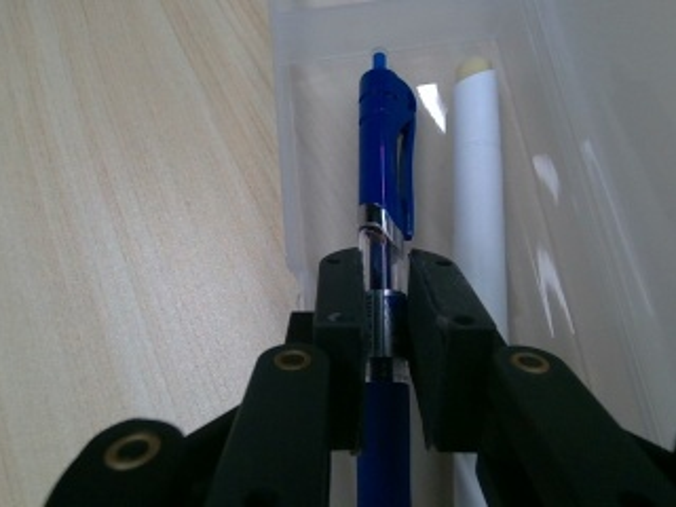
For this image, is the camera closer to the surface at (43, 465) or not, when compared with the surface at (100, 28)? Answer in JSON.

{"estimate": true}

Looking at this photo, what's the depth of the surface at (43, 398) in centimetres? Answer in JSON.

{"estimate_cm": 11.9}

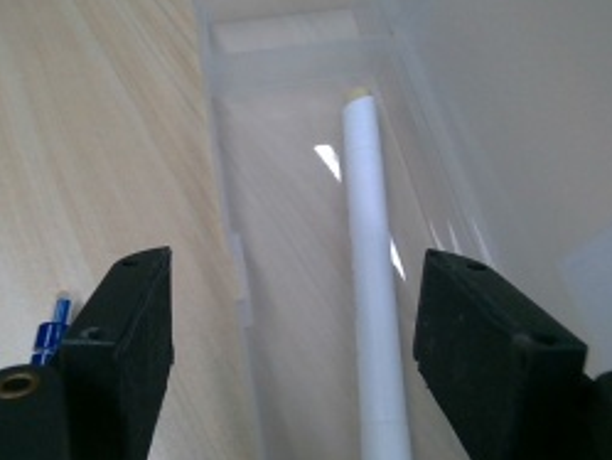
For this image, is the camera closer to the surface at (124, 237) or not, when compared with the surface at (468, 436)? Answer in JSON.

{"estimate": false}

Looking at this photo, what's the depth of the surface at (283, 392) in centimetres? Answer in JSON.

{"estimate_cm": 15.7}

